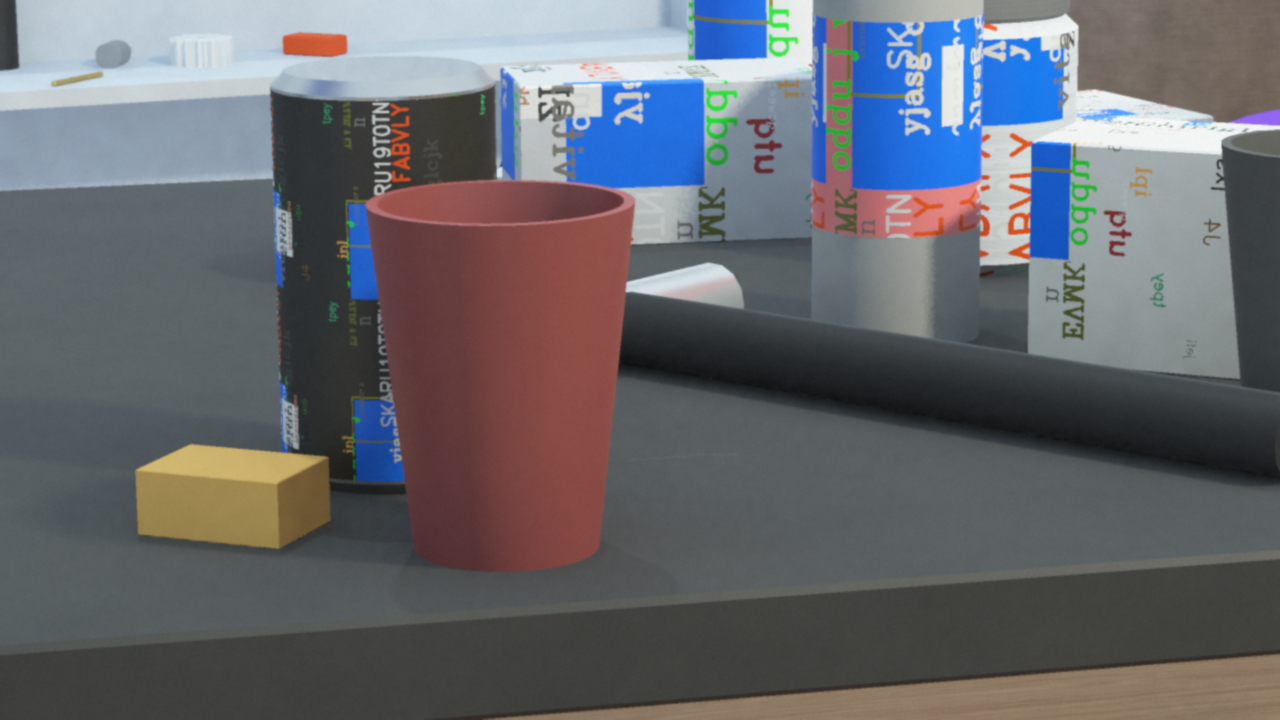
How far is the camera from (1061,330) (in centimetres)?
112.8

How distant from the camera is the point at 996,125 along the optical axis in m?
1.27

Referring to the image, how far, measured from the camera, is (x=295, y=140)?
953 millimetres

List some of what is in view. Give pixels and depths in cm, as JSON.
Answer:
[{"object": "box", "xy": [672, 142], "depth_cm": 135.0}]

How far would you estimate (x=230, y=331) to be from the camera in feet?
3.93

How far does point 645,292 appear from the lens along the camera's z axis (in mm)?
1137

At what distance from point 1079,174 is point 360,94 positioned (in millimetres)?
286

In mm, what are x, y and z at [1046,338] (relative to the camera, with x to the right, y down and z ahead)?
(139, -7, 1131)

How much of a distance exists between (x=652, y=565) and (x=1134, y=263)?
286 millimetres

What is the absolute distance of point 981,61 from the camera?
1156 mm

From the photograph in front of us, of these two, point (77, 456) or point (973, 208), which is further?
point (973, 208)

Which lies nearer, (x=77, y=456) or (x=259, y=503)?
(x=259, y=503)

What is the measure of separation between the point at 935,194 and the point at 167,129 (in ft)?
5.87

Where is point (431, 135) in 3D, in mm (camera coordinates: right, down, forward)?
(-60, -64, 947)

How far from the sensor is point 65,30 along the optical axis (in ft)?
9.21

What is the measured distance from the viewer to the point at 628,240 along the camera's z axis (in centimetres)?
88.7

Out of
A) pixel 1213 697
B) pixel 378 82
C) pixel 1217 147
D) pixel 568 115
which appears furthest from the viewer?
pixel 1213 697

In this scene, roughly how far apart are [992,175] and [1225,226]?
0.608ft
